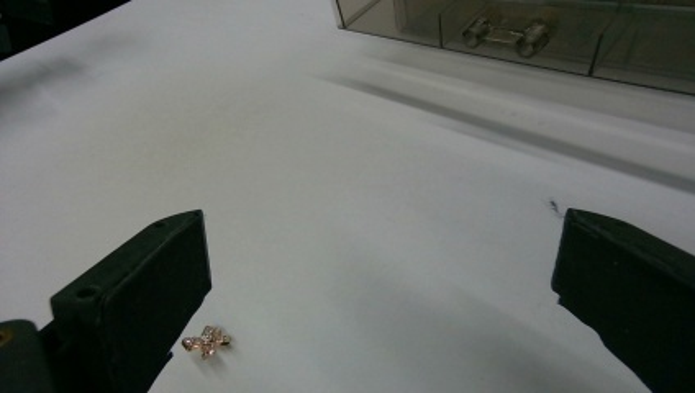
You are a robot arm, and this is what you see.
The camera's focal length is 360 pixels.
Tell me: pixel (392, 33) or the charm located at (205, 341), which is nearer the camera? charm located at (205, 341)
Tell me: pixel (576, 105) or pixel (653, 72), which is nearer the camera? pixel (653, 72)
Tell me: pixel (268, 215) or the drawer box located at (525, 31), which is nearer the camera? drawer box located at (525, 31)
Checking: how far is pixel (472, 302) from my camera right now (millimetres)? 131
What's the distance from my viewpoint to pixel (333, 303) (millimetres)? 143
